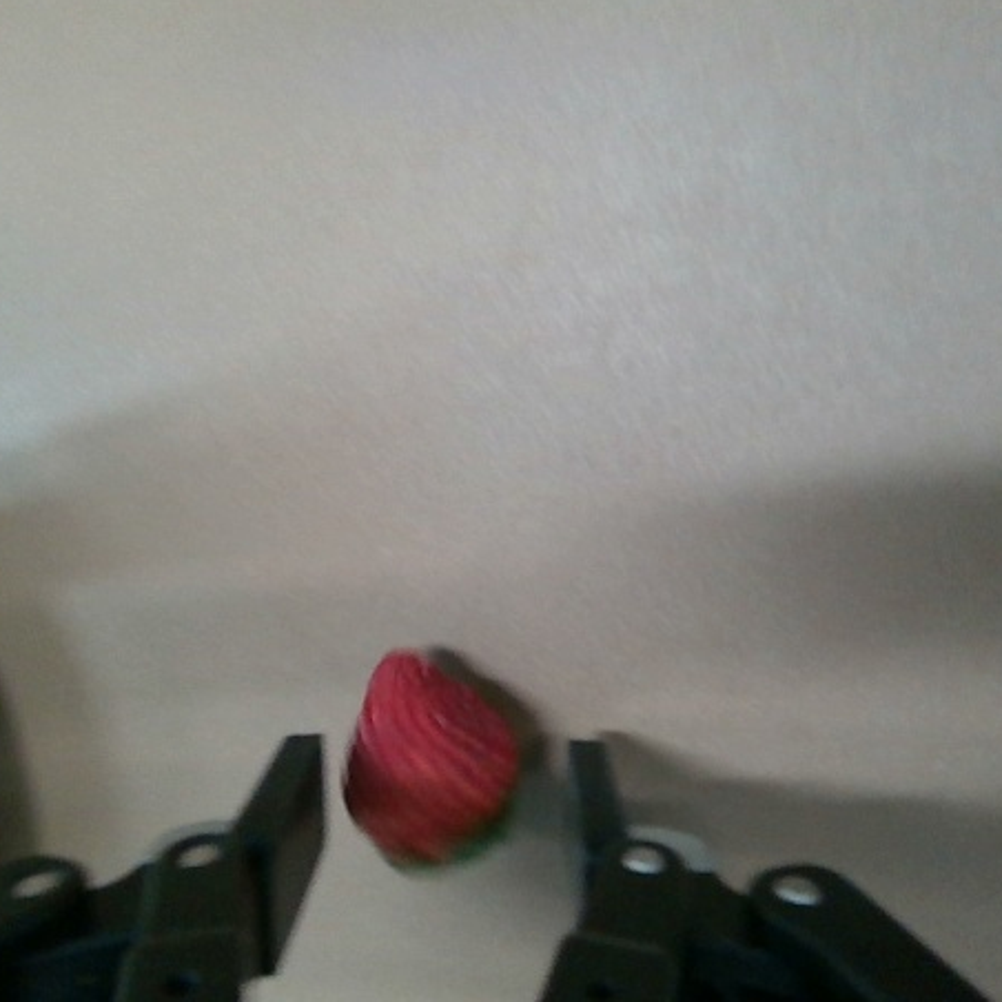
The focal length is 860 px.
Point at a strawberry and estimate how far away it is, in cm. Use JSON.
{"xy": [433, 768], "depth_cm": 14.8}
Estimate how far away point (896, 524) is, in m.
0.137
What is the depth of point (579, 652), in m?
0.163
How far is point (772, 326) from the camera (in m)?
0.142
